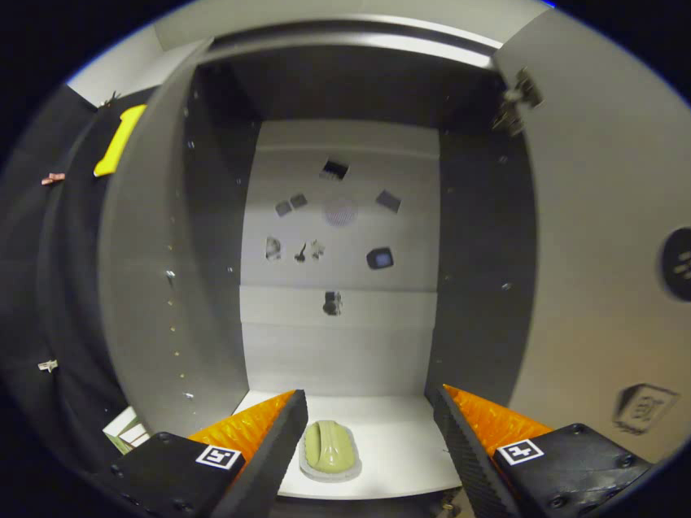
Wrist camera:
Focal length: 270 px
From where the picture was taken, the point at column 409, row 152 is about 46 cm away.
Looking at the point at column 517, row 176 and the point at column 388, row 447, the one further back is the point at column 388, row 447.
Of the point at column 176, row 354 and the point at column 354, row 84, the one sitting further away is the point at column 354, row 84.
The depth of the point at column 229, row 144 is 35 cm.
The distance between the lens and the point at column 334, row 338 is 43 cm.
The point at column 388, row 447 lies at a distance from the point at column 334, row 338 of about 23 cm.
